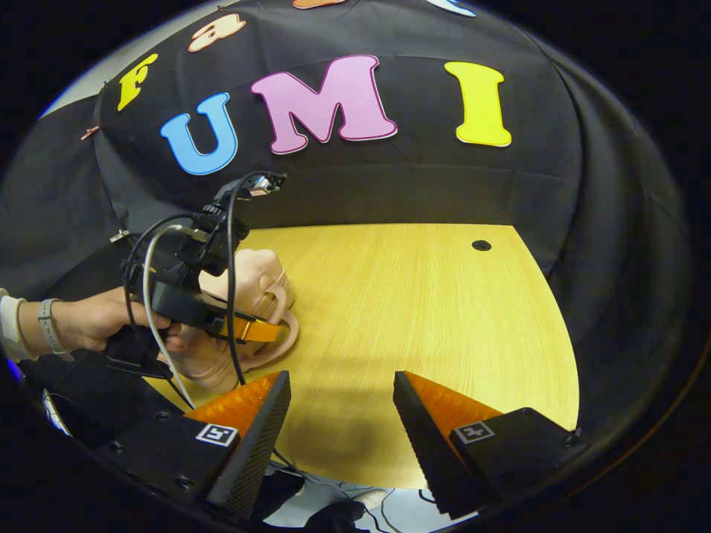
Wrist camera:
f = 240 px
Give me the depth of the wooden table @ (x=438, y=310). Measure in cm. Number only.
43.7
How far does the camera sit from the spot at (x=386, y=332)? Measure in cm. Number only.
41.5
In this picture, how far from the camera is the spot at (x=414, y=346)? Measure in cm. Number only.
37.7
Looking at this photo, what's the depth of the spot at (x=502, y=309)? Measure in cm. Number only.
40.4
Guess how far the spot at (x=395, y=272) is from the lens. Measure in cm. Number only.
56.0
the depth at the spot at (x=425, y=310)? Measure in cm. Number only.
44.4
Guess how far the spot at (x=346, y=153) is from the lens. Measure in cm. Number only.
57.8
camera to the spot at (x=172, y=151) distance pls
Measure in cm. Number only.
54.1
